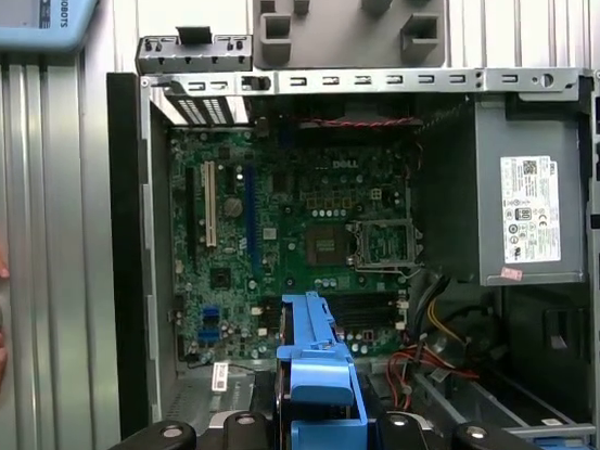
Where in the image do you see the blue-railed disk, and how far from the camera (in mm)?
(315, 369), 124 mm

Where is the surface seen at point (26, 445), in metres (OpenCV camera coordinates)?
(-0.296, 0.239, 0.452)

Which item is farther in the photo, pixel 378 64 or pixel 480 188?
pixel 378 64

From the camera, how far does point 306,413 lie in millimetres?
121

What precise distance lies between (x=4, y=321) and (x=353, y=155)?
0.412m

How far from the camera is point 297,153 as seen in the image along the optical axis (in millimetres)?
446

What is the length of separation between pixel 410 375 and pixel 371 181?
202mm

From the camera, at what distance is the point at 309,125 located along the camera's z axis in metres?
0.305

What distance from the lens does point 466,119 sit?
0.329 m

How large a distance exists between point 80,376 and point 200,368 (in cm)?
13.4

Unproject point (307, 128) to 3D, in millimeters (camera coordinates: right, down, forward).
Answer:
(5, -71, 316)

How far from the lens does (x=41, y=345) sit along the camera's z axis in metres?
0.451

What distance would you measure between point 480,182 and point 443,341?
21.6 centimetres

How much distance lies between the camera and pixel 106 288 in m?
0.454

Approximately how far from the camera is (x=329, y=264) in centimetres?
44.5

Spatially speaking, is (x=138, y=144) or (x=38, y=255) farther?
(x=38, y=255)

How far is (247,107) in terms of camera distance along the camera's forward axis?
0.361 m

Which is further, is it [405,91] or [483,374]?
[483,374]
